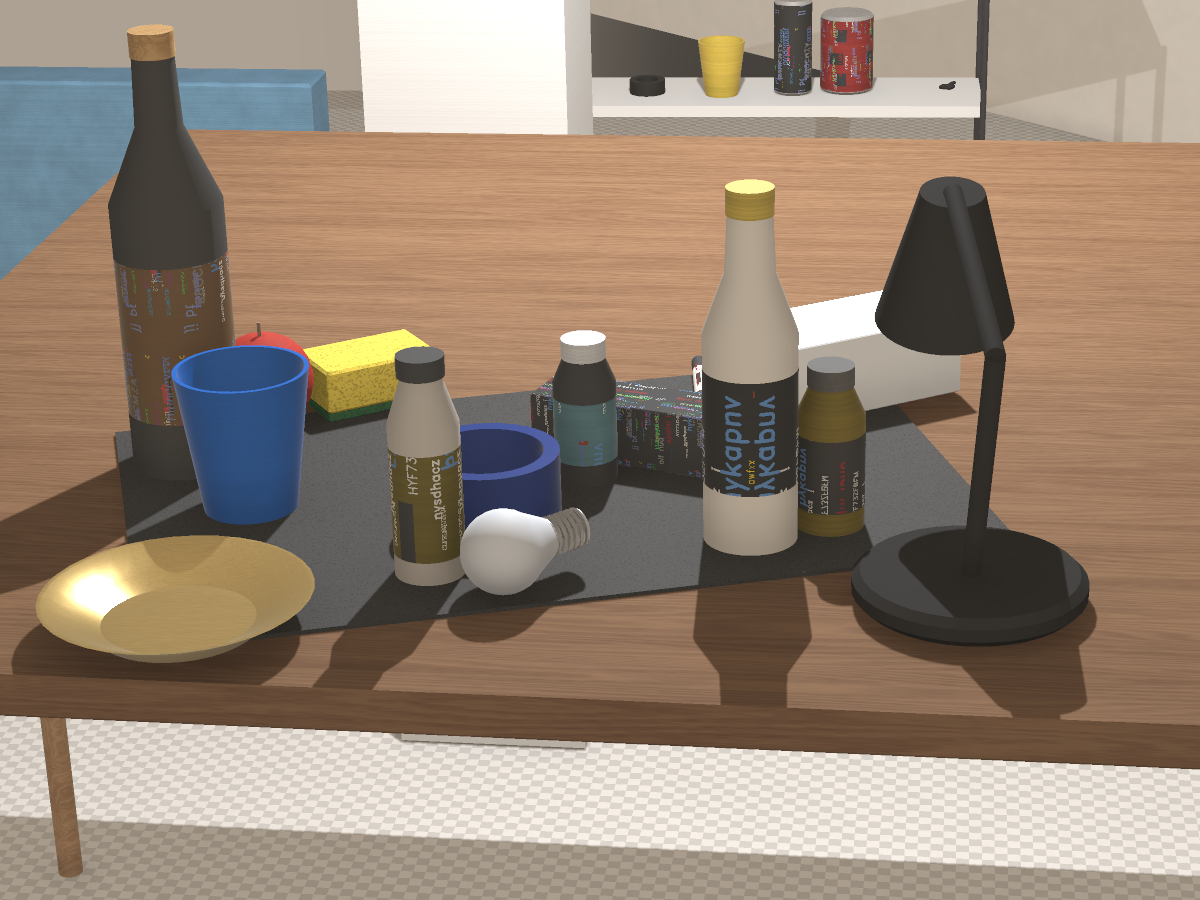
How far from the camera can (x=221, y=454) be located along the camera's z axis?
5.414 feet

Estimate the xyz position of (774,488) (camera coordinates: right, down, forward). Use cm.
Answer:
(10.8, 2.4, 159.8)

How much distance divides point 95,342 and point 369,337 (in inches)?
10.13

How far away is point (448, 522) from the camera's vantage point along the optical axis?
5.154 feet

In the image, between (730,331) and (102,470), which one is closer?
(730,331)

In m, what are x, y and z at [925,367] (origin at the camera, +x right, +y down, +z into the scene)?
(0.233, -0.059, 1.844)

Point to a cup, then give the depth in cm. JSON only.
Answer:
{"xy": [245, 429], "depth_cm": 164.0}

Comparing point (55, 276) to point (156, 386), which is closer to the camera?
point (156, 386)

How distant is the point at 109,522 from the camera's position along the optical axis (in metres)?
1.690

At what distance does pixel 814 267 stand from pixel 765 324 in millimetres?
594

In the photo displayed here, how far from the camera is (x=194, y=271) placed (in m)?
1.695

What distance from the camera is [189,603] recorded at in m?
1.558

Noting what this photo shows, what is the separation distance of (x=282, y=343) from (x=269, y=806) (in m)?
1.399

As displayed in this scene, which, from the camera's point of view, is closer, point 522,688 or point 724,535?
point 522,688

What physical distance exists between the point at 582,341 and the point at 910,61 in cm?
457.1

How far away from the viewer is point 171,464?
68.57 inches

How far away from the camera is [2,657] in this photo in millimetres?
1512

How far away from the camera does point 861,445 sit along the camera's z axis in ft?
5.322
